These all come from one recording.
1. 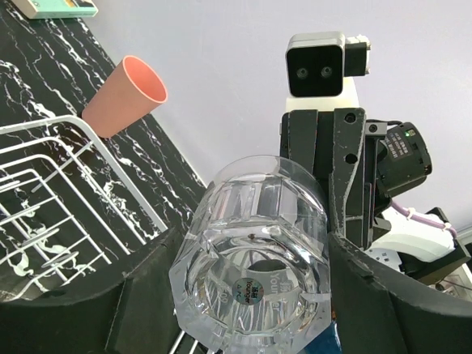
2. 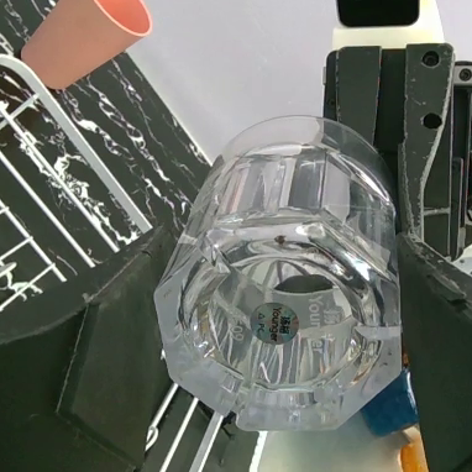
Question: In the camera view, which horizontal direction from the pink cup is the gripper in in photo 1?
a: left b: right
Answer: b

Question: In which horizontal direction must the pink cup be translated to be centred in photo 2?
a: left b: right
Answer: b

